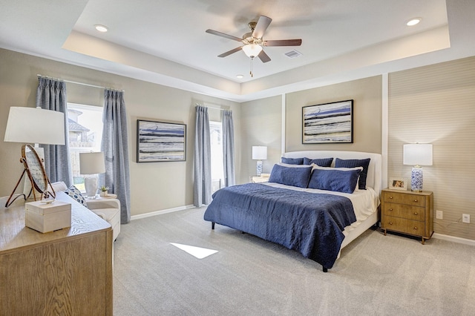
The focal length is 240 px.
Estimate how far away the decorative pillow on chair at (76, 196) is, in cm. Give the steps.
Endpoints: (65, 190), (87, 206)
Real span ~ 30.7 cm
Apparent span = sqrt((87 - 65)**2 + (206 - 190)**2) = 27 px
Distance from the camera = focal length * real span / apparent span = 240 * 30.7 / 27 = 272.9 cm
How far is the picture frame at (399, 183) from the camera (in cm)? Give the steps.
Endpoints: (389, 183), (407, 184)
Real span ~ 29.0 cm
Apparent span = sqrt((407 - 389)**2 + (184 - 183)**2) = 18 px
Distance from the camera = focal length * real span / apparent span = 240 * 29.0 / 18 = 386.7 cm
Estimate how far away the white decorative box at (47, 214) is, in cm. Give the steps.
Endpoints: (24, 216), (71, 216)
Real span ~ 22.8 cm
Apparent span = 71 - 24 = 47 px
Distance from the camera = focal length * real span / apparent span = 240 * 22.8 / 47 = 116.4 cm
